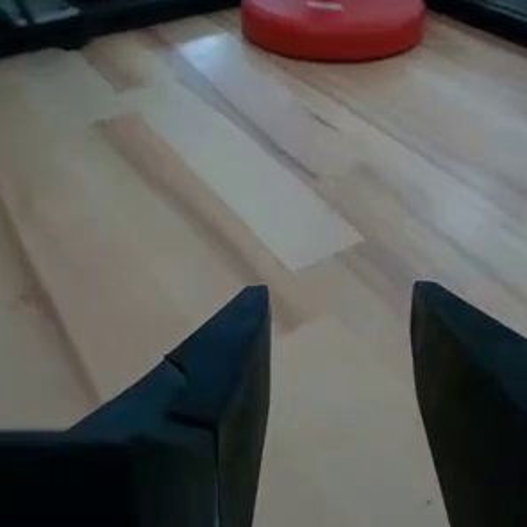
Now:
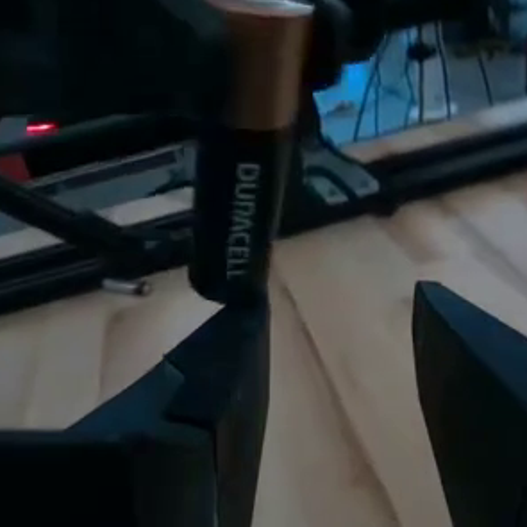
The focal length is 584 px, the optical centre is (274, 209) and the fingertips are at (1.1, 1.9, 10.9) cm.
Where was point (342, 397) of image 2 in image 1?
[15, 220]
